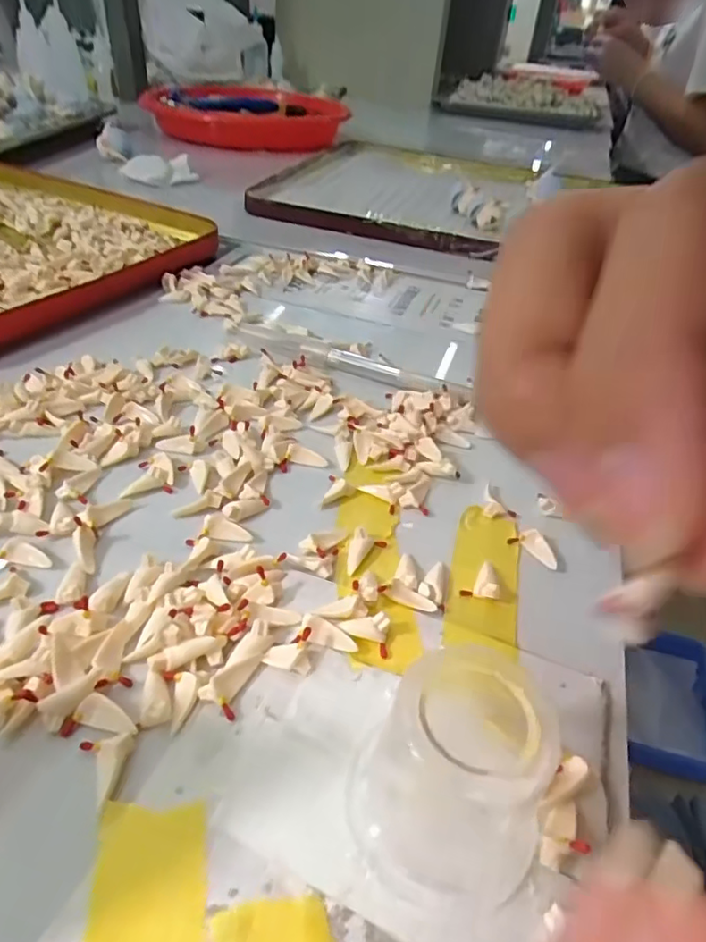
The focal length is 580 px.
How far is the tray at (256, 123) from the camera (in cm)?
64.6
